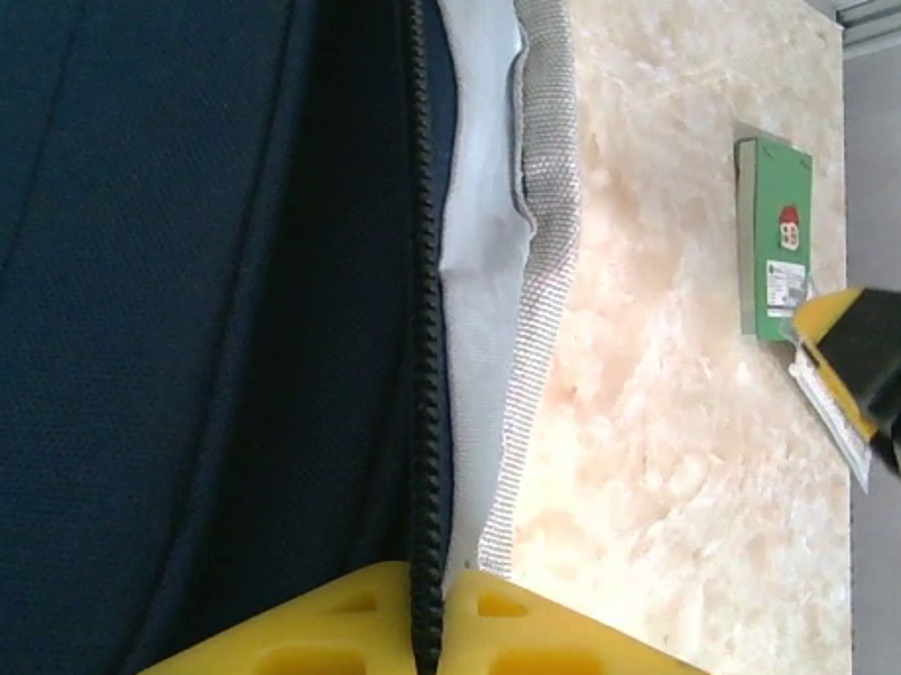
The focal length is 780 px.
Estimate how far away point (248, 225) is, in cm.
10.7
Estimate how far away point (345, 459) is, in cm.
10.0
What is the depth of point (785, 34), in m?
0.63
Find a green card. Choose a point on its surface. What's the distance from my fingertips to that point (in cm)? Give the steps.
Where the fingertips would meet: at (428, 607), depth ~ 9.4 cm
Green card: at (776, 241), depth ~ 57.4 cm
Forward = object depth - fingertip depth = 57.4 - 9.4 = 48.0 cm
Right of the fingertips ~ 26.3 cm
Down from the fingertips ~ -9.7 cm
Total distance = sqrt(forward**2 + right**2 + down**2) = sqrt(48.0**2 + 26.3**2 + (-9.7)**2) = 55.6 cm
